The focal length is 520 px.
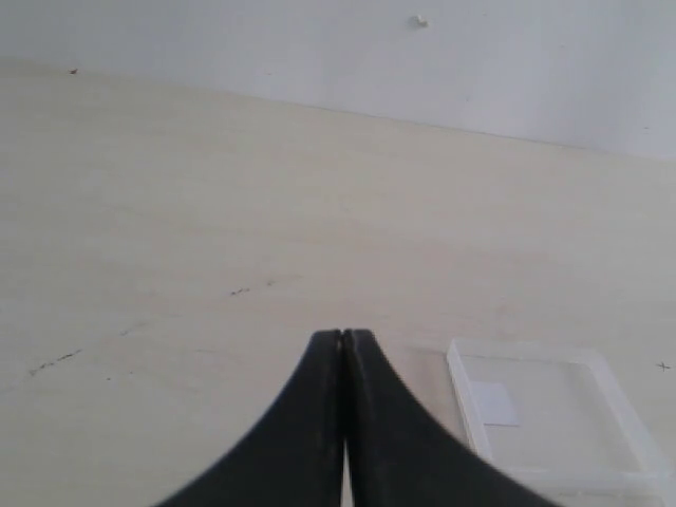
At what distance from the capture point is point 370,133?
2.107 feet

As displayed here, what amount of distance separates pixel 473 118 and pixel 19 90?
1.754 feet

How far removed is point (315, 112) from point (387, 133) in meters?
0.096

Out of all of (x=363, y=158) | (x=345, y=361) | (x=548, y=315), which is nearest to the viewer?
(x=345, y=361)

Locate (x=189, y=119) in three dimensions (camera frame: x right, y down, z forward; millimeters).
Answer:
(-164, -124, 585)

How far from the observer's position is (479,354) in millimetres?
370

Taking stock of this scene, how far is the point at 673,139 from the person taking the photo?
2.293 ft

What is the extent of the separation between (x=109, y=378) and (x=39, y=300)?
3.21 inches

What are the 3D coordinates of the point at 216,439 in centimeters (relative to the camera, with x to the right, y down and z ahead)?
(-6.5, 11.3, 28.3)

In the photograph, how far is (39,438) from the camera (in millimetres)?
267

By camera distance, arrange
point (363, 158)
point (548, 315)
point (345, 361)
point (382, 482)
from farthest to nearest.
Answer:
point (363, 158) > point (548, 315) > point (345, 361) > point (382, 482)

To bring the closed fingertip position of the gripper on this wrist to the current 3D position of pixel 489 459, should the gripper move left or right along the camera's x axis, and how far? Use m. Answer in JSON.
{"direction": "right", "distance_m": 0.087}

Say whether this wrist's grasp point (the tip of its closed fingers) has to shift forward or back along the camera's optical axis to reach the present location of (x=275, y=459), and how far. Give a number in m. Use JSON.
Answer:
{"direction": "back", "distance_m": 0.051}

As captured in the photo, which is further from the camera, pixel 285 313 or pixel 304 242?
pixel 304 242

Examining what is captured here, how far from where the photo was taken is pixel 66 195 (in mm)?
433

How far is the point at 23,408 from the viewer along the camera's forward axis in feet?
0.912

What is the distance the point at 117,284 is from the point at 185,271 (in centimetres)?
4.6

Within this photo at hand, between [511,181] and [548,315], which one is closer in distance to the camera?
[548,315]

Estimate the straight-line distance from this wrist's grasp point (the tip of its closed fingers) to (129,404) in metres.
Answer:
0.217

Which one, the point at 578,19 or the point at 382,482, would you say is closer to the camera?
the point at 382,482

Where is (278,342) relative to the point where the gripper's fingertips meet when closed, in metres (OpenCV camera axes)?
(-0.040, 0.043, 0.226)

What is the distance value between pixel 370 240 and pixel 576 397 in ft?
0.650

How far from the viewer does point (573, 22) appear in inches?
23.78

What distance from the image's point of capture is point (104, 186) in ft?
1.487

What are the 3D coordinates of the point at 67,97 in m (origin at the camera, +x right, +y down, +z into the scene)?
(-0.294, -0.145, 0.574)

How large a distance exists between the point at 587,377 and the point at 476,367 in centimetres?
8.3

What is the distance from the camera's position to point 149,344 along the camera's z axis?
32.5cm
